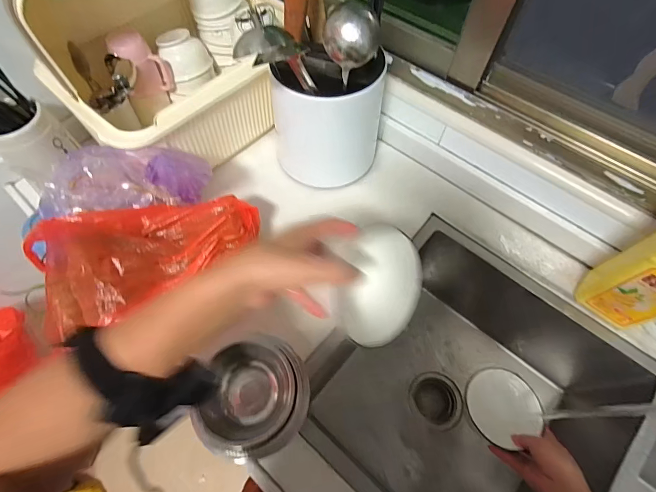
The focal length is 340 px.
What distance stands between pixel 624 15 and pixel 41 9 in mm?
880

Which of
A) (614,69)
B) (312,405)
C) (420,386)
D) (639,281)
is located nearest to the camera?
(639,281)

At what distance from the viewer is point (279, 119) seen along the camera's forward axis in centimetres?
59.3

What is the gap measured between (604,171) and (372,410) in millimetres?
566

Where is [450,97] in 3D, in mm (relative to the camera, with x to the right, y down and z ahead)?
(210, -257, 595)

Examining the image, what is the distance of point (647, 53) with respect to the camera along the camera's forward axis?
1.657 ft

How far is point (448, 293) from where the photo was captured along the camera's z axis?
2.499ft

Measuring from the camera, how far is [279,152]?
695 millimetres

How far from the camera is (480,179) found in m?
0.649

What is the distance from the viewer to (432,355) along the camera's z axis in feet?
2.401

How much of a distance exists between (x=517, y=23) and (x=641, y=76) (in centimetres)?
19.5

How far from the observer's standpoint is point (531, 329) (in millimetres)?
704

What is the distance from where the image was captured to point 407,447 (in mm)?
656

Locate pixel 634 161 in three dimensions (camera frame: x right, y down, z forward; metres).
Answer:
(0.452, -0.125, 0.518)

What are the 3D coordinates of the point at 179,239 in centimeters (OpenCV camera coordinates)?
(-22.9, -1.0, 52.3)

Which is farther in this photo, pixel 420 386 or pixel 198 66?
pixel 420 386

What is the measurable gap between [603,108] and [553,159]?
114mm

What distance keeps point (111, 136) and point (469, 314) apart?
2.461 feet

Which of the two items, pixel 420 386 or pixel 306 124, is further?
pixel 420 386

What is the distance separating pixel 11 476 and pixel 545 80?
30.20 inches

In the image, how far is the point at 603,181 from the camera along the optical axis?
523 millimetres

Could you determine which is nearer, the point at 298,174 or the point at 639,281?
the point at 639,281

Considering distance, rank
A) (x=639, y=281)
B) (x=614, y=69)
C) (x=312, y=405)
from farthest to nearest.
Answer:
(x=312, y=405)
(x=614, y=69)
(x=639, y=281)
